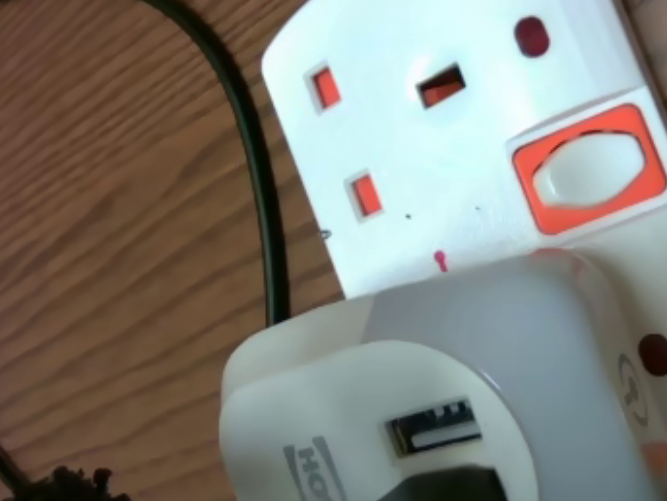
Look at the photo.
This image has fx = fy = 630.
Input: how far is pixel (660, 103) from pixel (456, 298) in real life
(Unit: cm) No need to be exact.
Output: 5
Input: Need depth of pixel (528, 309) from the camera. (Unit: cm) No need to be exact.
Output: 8
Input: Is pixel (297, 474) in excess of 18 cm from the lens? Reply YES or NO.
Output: NO
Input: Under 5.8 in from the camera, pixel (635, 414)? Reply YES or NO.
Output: YES
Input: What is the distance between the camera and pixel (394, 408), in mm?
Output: 83
